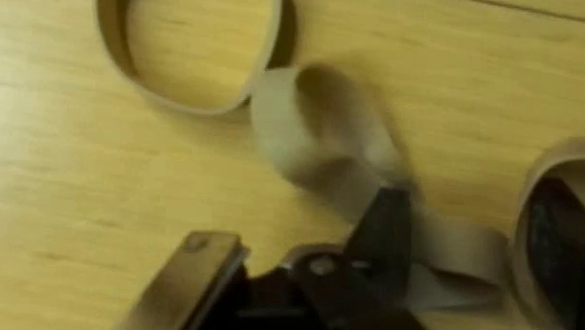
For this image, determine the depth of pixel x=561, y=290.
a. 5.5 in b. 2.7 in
a
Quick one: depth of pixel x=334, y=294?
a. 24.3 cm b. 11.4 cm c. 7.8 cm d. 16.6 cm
b
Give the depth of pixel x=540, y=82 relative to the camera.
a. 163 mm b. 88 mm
a
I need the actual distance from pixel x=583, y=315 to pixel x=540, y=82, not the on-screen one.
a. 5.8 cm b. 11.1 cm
a
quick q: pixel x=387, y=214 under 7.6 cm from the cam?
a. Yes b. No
b
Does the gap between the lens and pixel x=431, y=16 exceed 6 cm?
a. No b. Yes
b
